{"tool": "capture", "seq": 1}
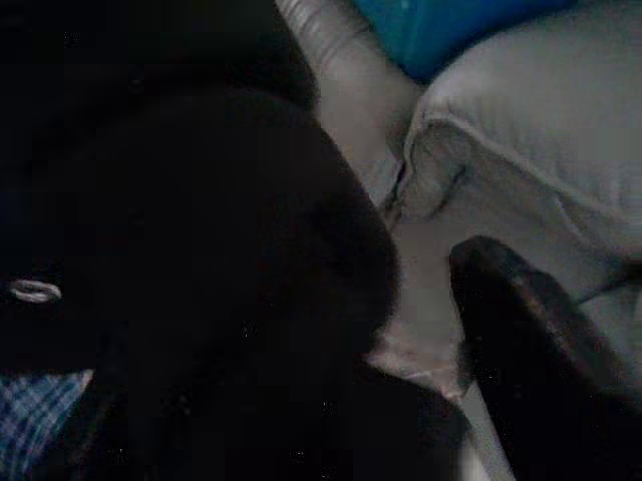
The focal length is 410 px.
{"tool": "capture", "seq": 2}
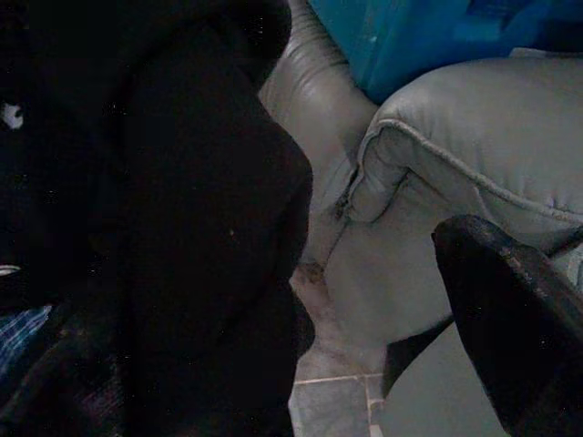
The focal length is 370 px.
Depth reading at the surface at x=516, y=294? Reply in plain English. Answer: I'd estimate 6.7 centimetres.
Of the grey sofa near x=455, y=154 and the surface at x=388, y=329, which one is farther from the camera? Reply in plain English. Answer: The surface at x=388, y=329, I'd say.
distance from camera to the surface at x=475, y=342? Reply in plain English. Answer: I'd estimate 7.9 centimetres.
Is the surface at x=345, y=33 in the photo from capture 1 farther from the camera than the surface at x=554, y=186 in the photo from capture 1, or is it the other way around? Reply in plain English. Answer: That would be the surface at x=345, y=33 in the photo from capture 1.
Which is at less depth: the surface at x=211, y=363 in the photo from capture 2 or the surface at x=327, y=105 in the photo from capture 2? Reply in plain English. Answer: The surface at x=211, y=363 in the photo from capture 2 is nearer.
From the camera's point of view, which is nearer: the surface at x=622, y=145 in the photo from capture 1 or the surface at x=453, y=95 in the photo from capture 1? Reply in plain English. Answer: Going with the surface at x=622, y=145 in the photo from capture 1.
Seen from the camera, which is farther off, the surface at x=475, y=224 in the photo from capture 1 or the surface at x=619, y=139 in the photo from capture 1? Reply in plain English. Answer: the surface at x=475, y=224 in the photo from capture 1
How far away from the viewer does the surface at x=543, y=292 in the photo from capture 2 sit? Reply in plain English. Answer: About 6.3 centimetres.
